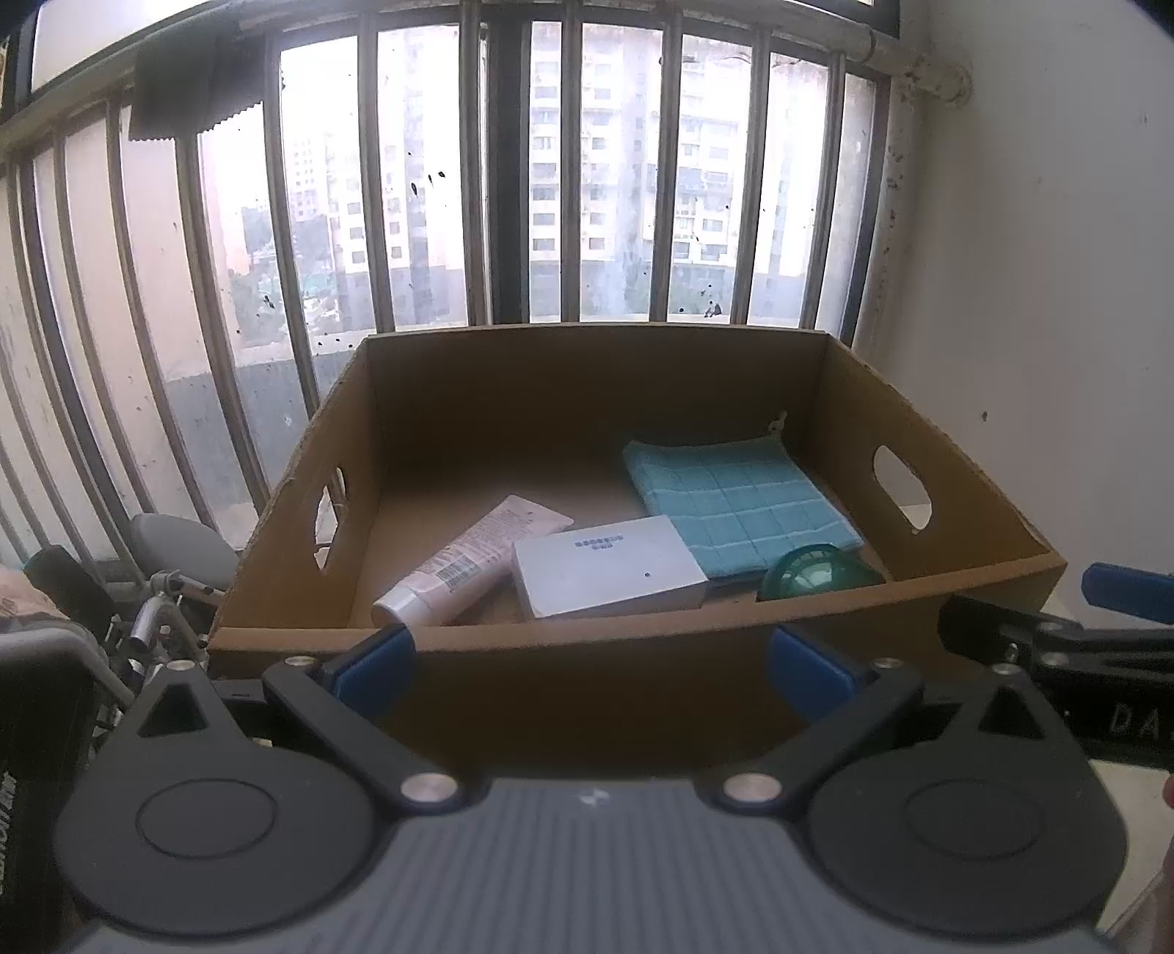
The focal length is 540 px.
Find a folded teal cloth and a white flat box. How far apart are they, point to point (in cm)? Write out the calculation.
Folded teal cloth: pixel (738, 503), depth ≈ 42.9 cm
White flat box: pixel (606, 577), depth ≈ 33.9 cm
Difference in the image plane ≈ 11.8 cm
Depth difference = 42.9 − 33.9 = 9.0 cm
Straight-line distance = √(difference in the image plane² + depth difference²) = √(11.8² + 9.0²) = 14.8 cm
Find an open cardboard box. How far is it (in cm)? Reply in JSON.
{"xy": [646, 661], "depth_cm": 19.4}
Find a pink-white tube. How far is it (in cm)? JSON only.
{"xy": [470, 562], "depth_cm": 36.3}
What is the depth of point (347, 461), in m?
0.39
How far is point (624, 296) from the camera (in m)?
0.77
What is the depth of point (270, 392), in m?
0.76
